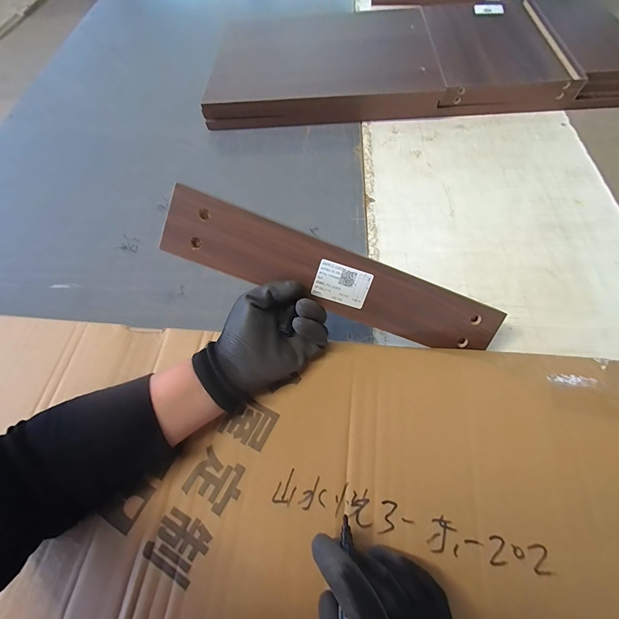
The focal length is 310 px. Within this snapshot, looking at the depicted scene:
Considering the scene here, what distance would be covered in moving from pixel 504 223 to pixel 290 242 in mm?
377

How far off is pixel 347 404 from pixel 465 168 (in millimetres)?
487

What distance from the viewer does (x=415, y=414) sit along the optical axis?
0.30 meters

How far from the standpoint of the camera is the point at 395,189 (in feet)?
1.78

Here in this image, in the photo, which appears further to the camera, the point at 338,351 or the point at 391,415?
the point at 338,351

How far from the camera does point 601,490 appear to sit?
263mm

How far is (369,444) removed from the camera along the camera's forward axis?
29.7 cm

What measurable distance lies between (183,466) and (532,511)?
314mm

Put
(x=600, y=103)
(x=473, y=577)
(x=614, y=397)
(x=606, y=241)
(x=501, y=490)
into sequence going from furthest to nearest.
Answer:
(x=600, y=103), (x=606, y=241), (x=614, y=397), (x=501, y=490), (x=473, y=577)

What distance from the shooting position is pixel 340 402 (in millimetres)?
315

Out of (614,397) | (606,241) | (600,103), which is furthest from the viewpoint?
(600,103)

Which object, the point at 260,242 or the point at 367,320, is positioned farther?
the point at 367,320

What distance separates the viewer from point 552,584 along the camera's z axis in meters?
0.24

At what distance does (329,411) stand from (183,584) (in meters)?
0.18

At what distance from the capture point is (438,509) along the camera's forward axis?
0.883 feet

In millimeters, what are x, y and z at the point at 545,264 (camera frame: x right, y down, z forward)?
(341, -65, 450)

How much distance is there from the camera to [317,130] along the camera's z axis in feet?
2.10

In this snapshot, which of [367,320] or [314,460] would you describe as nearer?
[314,460]

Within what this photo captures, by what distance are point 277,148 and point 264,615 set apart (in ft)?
2.20

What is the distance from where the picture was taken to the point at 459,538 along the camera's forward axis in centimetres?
25.7

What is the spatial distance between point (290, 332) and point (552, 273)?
0.39m

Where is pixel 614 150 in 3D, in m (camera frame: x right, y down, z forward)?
(1.652, -0.863, 1.687)

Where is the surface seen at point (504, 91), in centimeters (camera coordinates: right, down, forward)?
(36.6, -40.8, 58.3)
